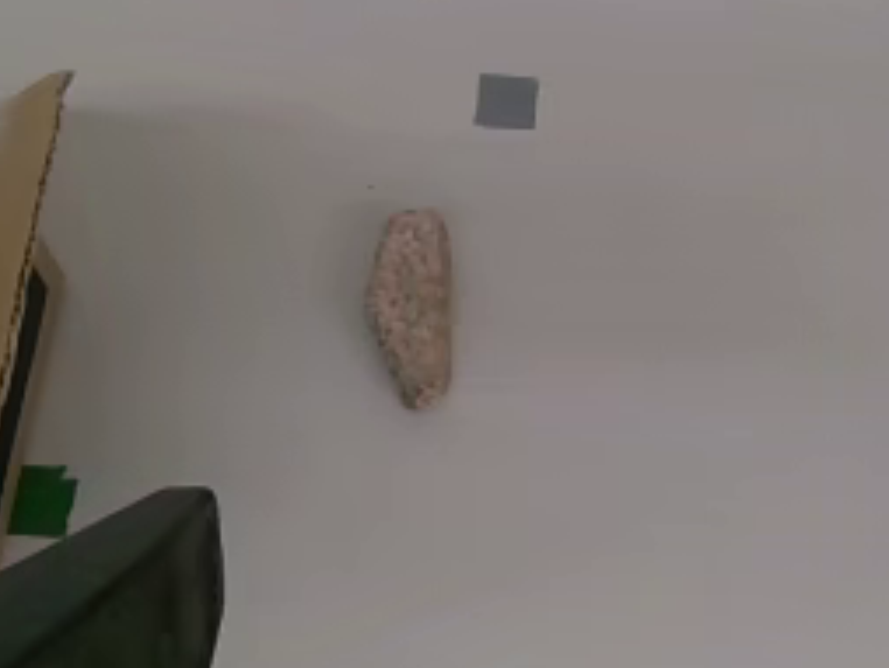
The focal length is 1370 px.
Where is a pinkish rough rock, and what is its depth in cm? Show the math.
Position in the image: (407, 295)
Edges: (411, 211), (411, 407)
Size in the image = 407 − 211 = 196 px
True size ≈ 7.0 cm
Distance = focal length × true size / size in the image = 1370 × 7.0 / 196 = 48.9 cm
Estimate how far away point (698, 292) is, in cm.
52.7
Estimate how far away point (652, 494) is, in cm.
49.1
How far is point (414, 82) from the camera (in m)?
0.559
